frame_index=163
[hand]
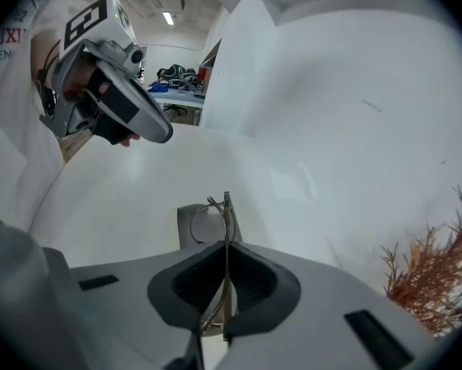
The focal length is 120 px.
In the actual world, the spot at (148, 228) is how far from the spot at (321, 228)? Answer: 35.8 cm.
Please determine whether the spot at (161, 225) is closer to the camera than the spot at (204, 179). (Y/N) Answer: Y.
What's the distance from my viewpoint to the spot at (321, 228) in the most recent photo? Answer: 25.2 cm.
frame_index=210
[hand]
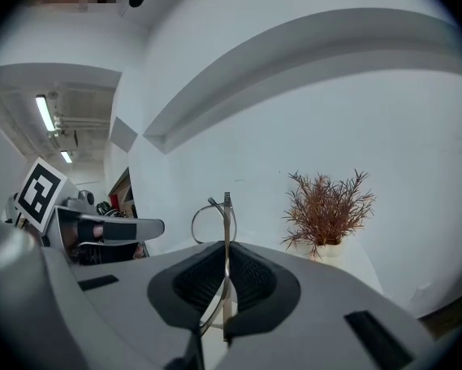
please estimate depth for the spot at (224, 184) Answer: 57.1 cm.
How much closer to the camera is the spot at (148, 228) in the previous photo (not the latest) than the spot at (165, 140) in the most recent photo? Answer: 65.6 cm.
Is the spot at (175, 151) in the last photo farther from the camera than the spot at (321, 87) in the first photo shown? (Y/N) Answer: Y.
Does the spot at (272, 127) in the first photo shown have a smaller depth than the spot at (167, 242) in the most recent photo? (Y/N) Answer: Y.
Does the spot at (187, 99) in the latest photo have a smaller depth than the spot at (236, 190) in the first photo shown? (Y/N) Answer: N.
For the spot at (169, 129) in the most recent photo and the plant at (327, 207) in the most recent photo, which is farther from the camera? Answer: The spot at (169, 129) in the most recent photo.
